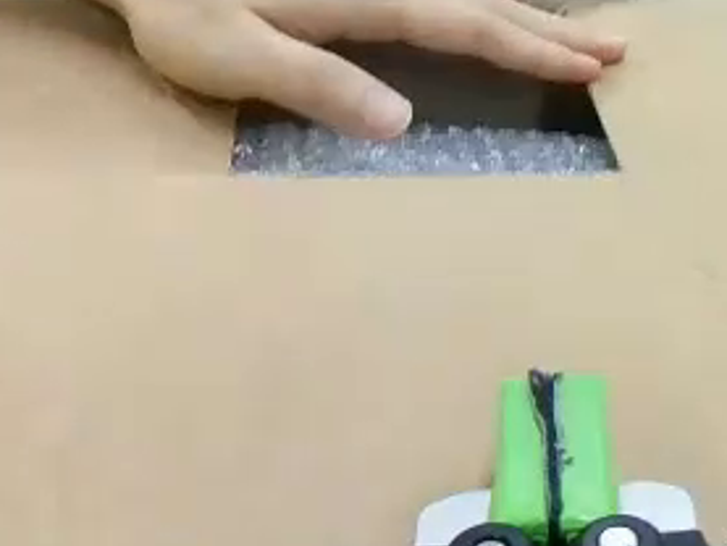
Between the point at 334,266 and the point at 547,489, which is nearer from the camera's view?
the point at 547,489

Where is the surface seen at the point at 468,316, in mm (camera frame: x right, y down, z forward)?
(22, 9, 198)

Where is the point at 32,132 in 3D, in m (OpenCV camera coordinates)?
(-0.093, -0.037, 0.253)

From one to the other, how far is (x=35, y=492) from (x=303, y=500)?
4.8 centimetres

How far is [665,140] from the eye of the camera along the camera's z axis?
9.92 inches

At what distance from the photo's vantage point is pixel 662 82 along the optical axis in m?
0.277

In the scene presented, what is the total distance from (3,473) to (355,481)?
2.52 inches

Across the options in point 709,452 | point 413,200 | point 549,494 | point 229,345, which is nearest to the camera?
point 549,494

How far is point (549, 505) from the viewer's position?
119 mm

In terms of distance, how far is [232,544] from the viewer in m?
0.155

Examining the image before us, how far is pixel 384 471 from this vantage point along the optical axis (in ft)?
0.550

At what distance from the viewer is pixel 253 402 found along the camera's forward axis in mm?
179

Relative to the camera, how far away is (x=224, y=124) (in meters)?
0.262

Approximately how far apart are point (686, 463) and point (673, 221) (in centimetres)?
7.5

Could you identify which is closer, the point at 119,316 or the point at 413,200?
the point at 119,316

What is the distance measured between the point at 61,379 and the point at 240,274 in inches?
1.84

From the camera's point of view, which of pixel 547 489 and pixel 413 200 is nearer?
pixel 547 489

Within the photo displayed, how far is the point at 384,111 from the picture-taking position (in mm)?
259

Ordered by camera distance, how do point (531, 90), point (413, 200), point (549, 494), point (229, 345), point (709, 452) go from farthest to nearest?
point (531, 90) → point (413, 200) → point (229, 345) → point (709, 452) → point (549, 494)

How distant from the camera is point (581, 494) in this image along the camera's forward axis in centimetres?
11.8

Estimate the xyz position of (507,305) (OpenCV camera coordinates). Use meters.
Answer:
(0.030, 0.007, 0.200)

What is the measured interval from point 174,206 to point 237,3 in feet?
0.233
